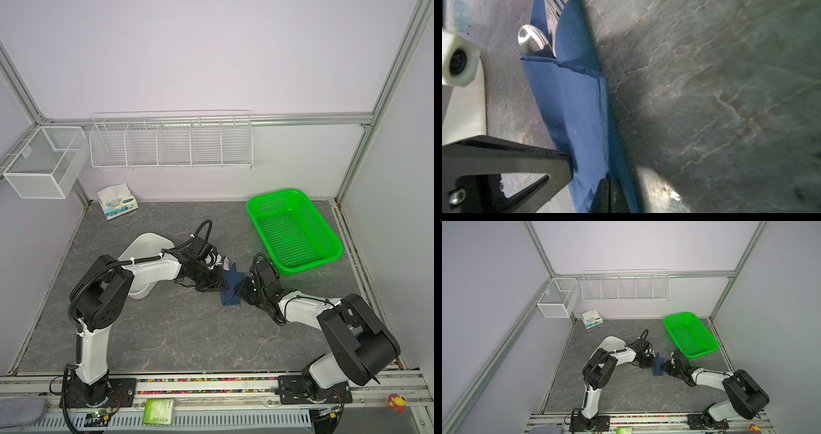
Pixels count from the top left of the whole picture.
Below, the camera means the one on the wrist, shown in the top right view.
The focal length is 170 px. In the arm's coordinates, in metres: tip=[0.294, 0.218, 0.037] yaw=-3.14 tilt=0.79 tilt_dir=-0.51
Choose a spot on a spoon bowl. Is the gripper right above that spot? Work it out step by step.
Spoon bowl: pixel (533, 40)
Spot straight below the gripper: (627, 172)
Error right in the picture ≈ -0.095 m
Error up in the picture ≈ 0.084 m
Picture right, in the arm's axes = (cos(yaw), sin(yaw)) = (cos(-3.14), sin(-3.14)) = (-1.000, -0.002)
Picture up, in the arm's axes = (-sin(yaw), cos(yaw)) = (0.002, -1.000)
Move = error right × picture right + error up × picture up = -0.095 × (-1.000, -0.002) + 0.084 × (0.002, -1.000) = (0.095, -0.084) m
Goal = tip + move = (0.294, 0.218) + (0.095, -0.084) = (0.389, 0.134) m
Distance to move = √(0.095² + (-0.084)²) = 0.127 m
Lined up (within 0.02 m)? 0.127 ≥ 0.02, so no
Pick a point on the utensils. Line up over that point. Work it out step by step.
Utensils: pixel (553, 8)
Spot straight below the gripper: (627, 172)
Error right in the picture ≈ -0.070 m
Error up in the picture ≈ 0.106 m
Picture right, in the arm's axes = (cos(yaw), sin(yaw)) = (cos(-3.14), sin(-3.14)) = (-1.000, -0.002)
Picture up, in the arm's axes = (-sin(yaw), cos(yaw)) = (0.002, -1.000)
Move = error right × picture right + error up × picture up = -0.070 × (-1.000, -0.002) + 0.106 × (0.002, -1.000) = (0.070, -0.106) m
Goal = tip + move = (0.294, 0.218) + (0.070, -0.106) = (0.364, 0.112) m
Distance to move = √(0.070² + (-0.106)²) = 0.127 m
Lined up to begin with (within 0.02 m)? 0.127 ≥ 0.02, so no
